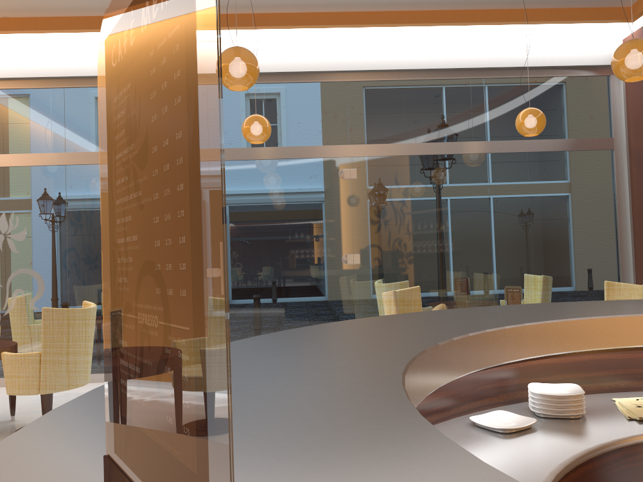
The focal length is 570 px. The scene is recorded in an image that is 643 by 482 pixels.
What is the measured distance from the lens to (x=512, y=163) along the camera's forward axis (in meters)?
6.77

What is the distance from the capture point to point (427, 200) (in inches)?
264

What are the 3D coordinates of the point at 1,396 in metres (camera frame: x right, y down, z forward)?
(-3.34, 1.62, 5.94)

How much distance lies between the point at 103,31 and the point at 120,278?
21cm

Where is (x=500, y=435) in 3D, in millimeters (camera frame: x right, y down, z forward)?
(471, 514, 1504)

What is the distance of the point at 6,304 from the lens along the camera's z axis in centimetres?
647

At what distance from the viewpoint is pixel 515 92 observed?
6.81 meters

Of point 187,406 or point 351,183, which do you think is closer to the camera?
point 187,406

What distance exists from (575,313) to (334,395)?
1.26 m

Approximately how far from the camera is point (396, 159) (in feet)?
22.0

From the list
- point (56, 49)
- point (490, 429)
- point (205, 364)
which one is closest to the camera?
point (205, 364)

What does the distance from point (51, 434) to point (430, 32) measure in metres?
6.63

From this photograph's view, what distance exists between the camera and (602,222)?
6.80 metres

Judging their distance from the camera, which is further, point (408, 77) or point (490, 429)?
point (408, 77)

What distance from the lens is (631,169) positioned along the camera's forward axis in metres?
6.70

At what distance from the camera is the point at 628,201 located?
6.74m

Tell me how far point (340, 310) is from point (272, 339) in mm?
5193

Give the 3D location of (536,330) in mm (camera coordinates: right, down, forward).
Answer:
(613, 256, 1624)

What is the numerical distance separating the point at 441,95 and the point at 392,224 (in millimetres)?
1647

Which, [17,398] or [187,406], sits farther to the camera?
[17,398]

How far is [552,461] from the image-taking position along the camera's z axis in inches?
51.4

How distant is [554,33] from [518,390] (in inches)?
240

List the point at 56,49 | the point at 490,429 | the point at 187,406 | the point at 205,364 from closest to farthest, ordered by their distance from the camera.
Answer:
the point at 205,364 < the point at 187,406 < the point at 490,429 < the point at 56,49
